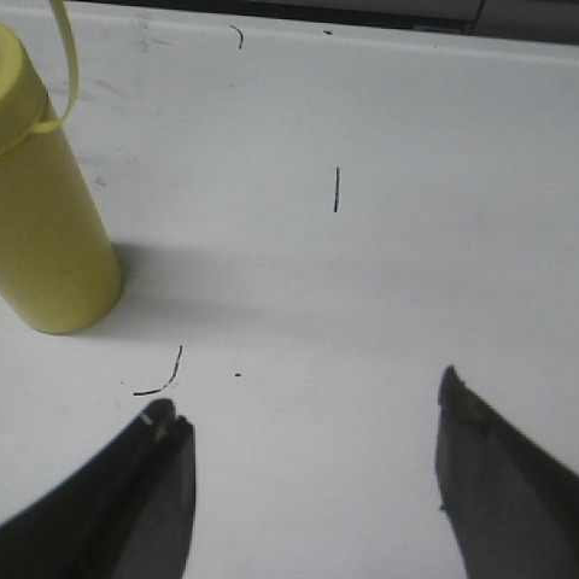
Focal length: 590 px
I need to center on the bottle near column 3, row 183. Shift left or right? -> left
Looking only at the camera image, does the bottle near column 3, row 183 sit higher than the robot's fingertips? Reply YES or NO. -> YES
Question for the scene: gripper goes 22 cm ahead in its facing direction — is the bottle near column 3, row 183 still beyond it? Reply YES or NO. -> NO
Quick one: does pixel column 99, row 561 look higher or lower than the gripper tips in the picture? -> lower
